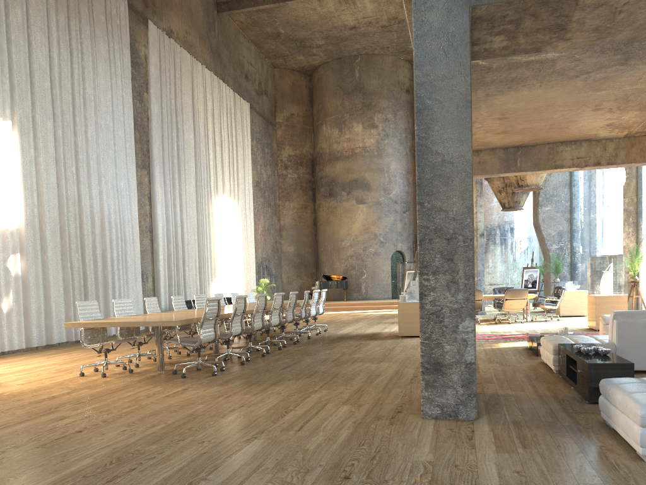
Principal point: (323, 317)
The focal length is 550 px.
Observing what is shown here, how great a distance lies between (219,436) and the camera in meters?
4.27

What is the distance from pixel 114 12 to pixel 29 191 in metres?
5.94

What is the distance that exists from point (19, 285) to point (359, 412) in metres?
8.61

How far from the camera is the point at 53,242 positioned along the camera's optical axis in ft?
38.5

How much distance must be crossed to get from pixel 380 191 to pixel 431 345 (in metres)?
22.1

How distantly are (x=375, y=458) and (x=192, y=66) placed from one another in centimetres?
1762

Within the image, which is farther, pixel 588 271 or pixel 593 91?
pixel 588 271

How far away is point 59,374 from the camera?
7.80 m

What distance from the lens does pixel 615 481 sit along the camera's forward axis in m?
3.07

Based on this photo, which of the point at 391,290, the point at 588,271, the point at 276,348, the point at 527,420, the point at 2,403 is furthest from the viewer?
the point at 588,271

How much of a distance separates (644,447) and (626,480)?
1.29 ft

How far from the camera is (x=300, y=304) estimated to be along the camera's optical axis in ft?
39.6

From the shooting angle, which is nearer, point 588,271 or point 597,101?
point 597,101

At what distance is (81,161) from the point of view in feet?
41.4

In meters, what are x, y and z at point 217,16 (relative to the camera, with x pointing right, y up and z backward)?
(-3.87, 11.09, -20.41)

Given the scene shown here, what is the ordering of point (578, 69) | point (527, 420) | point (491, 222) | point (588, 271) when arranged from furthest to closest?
point (588, 271) > point (491, 222) > point (578, 69) > point (527, 420)

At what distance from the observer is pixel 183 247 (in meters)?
17.1

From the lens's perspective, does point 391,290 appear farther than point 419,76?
Yes

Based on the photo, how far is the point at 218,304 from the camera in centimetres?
751

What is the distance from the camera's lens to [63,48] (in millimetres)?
12098

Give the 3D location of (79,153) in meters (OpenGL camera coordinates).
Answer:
(-5.50, 3.70, -12.51)

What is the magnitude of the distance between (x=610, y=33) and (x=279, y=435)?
4.49m

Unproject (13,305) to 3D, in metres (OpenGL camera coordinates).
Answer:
(-5.92, 0.22, -10.61)
